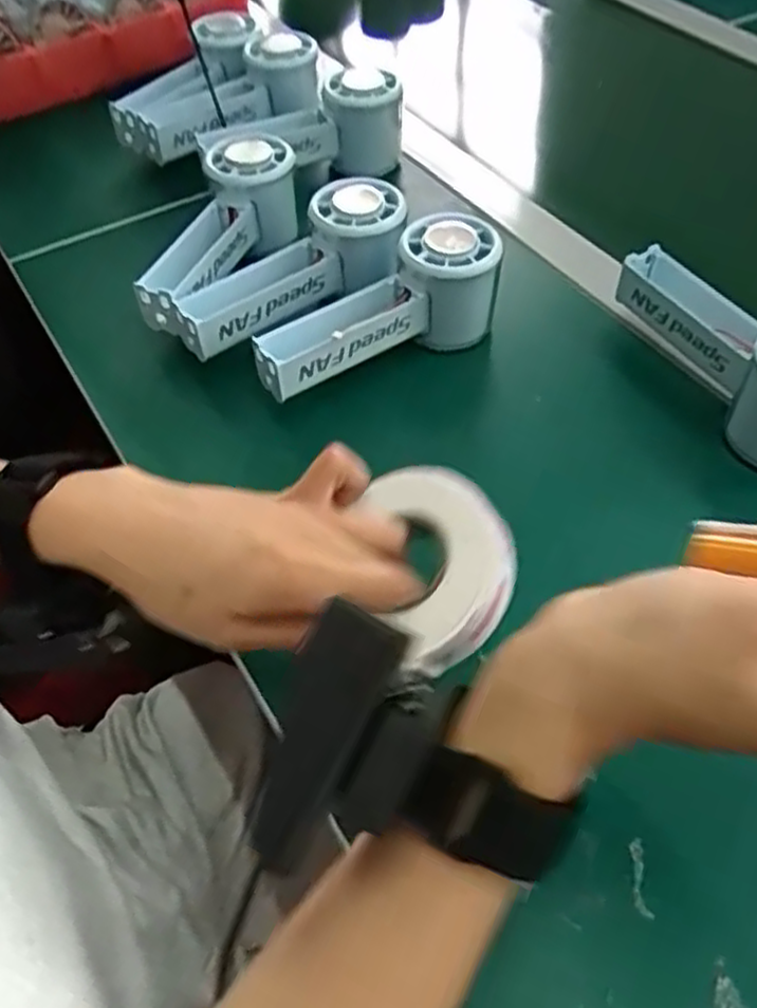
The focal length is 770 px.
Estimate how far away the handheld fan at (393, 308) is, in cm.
43.7
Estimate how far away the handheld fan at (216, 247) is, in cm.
47.4
